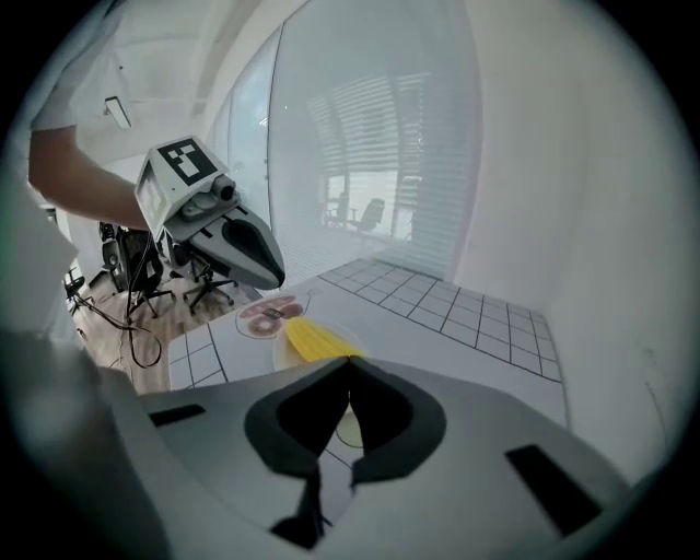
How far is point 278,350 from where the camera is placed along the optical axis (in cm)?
21.1

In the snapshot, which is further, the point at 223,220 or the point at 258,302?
the point at 258,302

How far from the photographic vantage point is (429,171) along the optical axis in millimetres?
376

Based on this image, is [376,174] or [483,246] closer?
[483,246]

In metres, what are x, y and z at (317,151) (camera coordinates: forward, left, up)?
(0.587, 0.137, 0.533)

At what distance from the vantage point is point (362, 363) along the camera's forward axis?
95 millimetres

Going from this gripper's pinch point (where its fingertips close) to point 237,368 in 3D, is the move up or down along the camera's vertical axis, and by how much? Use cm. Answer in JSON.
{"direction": "down", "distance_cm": 7.6}

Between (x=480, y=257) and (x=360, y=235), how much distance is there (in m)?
0.400

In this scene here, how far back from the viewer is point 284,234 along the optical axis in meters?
0.953

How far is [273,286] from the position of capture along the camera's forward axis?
6.70 inches

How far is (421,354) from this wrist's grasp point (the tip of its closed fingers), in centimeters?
17.9

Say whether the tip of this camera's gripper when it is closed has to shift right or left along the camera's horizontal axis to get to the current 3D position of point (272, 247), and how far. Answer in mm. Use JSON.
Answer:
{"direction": "left", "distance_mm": 89}

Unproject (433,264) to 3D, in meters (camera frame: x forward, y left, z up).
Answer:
(0.460, -0.248, 0.042)

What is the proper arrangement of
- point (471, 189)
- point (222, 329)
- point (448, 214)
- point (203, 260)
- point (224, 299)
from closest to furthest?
point (203, 260) < point (222, 329) < point (471, 189) < point (448, 214) < point (224, 299)

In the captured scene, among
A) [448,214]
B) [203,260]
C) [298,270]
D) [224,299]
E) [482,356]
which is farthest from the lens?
[224,299]

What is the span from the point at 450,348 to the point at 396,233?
14.83 inches

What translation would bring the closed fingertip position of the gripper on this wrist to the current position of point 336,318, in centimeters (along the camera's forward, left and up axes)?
(19.8, 1.9, -2.3)

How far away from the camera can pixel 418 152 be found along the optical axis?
14.67 inches

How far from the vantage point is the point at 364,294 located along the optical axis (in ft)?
1.256

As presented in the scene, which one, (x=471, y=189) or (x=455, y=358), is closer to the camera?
(x=455, y=358)

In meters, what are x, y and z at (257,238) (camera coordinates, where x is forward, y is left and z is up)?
(0.193, 0.119, 0.050)

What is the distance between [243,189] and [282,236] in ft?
2.580

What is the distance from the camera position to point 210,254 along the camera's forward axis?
0.125 m

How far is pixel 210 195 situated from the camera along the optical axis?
0.428ft

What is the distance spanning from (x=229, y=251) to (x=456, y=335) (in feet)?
1.166

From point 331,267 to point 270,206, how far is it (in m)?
0.636

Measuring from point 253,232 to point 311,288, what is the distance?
23.2 cm
